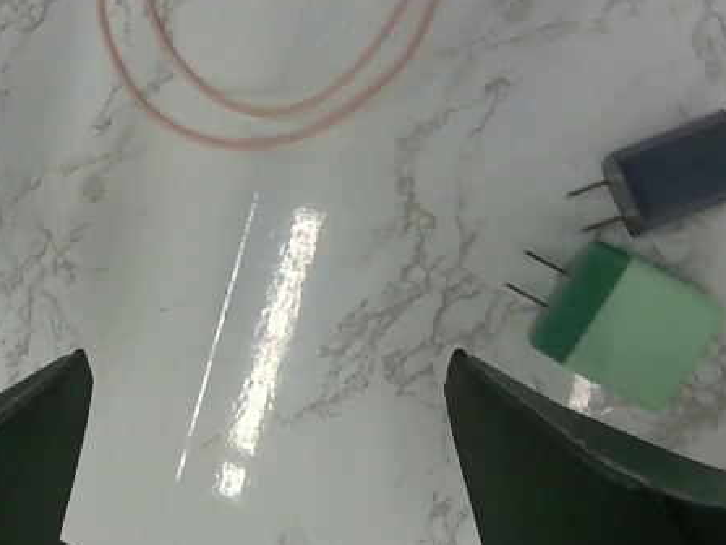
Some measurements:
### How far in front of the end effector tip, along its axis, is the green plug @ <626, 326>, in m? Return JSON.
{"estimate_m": 0.035}

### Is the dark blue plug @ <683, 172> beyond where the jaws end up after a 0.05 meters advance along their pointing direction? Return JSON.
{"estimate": true}

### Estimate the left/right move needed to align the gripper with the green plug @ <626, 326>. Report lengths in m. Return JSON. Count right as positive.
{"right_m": 0.112}

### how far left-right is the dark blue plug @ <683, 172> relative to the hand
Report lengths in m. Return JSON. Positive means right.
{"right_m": 0.126}

